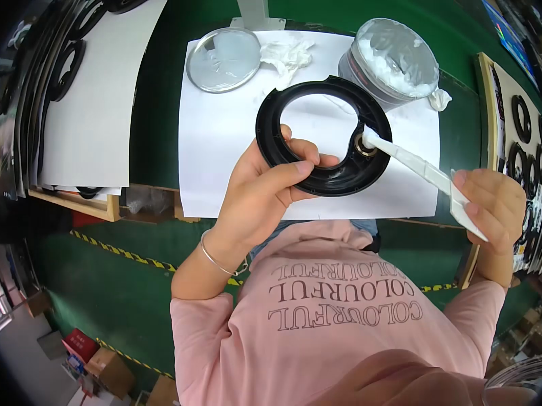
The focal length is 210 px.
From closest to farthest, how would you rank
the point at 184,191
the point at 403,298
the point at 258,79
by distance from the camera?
the point at 403,298 < the point at 258,79 < the point at 184,191

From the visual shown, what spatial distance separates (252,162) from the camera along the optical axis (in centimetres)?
18.7

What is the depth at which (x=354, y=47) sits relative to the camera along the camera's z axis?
188 mm

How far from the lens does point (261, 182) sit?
0.169 metres

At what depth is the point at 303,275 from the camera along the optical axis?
0.236m

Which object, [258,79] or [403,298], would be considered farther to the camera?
[258,79]

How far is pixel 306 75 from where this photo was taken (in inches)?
11.20

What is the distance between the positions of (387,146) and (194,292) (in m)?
0.303

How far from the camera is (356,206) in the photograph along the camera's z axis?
32.8 cm

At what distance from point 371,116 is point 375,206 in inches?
7.32

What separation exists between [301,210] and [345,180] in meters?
0.164

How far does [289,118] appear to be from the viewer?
0.303 m

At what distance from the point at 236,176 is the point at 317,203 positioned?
18.7 centimetres

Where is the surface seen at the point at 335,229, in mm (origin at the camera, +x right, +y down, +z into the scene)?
(125, 52, 389)

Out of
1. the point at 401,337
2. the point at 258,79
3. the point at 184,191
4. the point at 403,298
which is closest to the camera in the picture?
the point at 401,337

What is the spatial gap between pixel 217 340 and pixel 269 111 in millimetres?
255

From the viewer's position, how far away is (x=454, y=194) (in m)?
0.123

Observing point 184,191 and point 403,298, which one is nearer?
point 403,298

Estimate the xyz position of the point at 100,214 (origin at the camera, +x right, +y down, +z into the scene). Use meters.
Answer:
(-0.333, 0.022, 0.305)

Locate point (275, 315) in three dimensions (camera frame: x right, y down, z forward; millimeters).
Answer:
(3, 120, 199)

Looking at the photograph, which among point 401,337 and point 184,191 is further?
point 184,191

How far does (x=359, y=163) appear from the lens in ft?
0.587

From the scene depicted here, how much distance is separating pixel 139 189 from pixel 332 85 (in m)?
0.931
